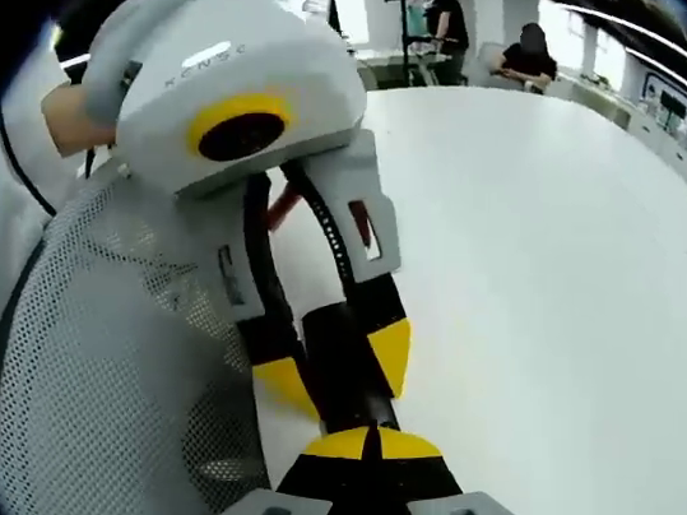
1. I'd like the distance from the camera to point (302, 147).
Around 92 mm
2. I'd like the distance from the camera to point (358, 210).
Around 122 mm
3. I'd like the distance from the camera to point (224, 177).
Around 92 mm
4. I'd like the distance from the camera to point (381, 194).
Around 118 mm
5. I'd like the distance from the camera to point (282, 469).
Around 116 mm
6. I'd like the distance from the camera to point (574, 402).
Around 103 mm
